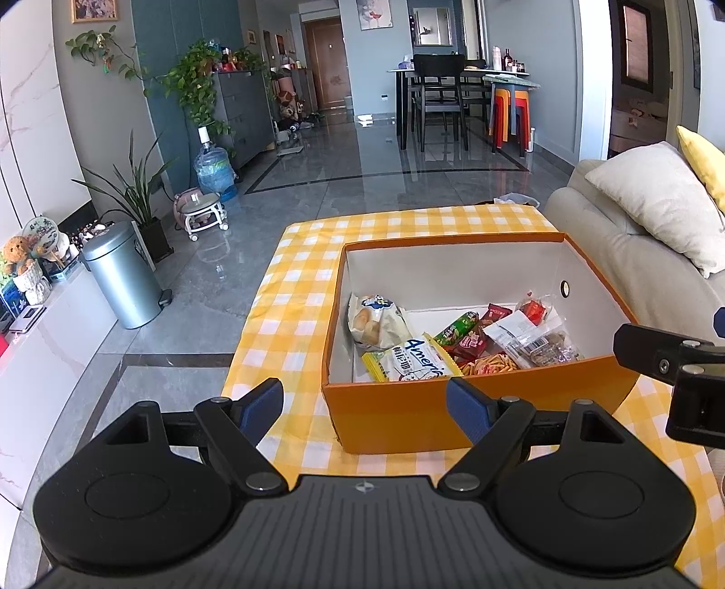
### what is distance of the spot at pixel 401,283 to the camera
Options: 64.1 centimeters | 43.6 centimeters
43.6 centimeters

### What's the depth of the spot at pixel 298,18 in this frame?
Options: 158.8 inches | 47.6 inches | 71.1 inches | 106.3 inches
158.8 inches

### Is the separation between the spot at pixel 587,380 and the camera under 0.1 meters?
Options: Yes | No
No

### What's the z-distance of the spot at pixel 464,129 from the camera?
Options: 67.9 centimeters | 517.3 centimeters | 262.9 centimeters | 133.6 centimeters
262.9 centimeters

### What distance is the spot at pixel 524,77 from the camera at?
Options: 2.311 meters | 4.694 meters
2.311 meters

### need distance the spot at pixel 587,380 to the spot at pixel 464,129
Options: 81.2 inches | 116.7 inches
116.7 inches

